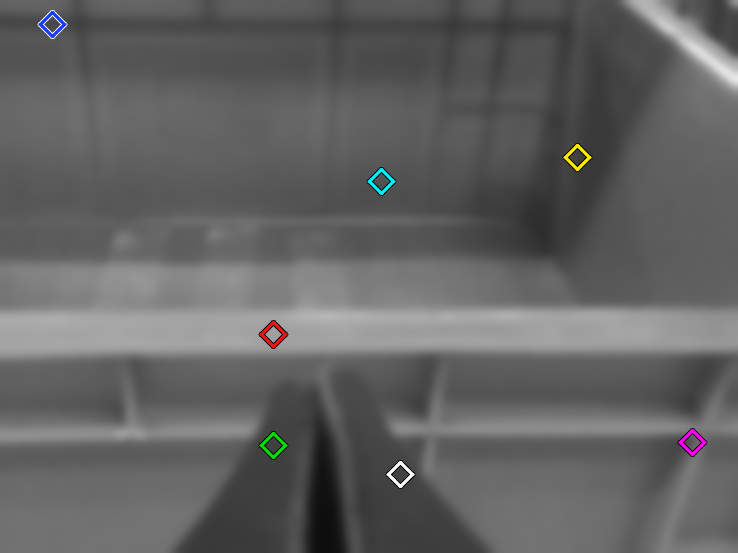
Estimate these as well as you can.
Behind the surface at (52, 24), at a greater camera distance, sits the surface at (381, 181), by 0.07 m.
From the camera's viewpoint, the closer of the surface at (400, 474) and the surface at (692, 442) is the surface at (400, 474).
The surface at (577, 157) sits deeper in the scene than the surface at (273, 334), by 0.28 m.
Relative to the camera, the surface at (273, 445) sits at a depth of 0.09 m.
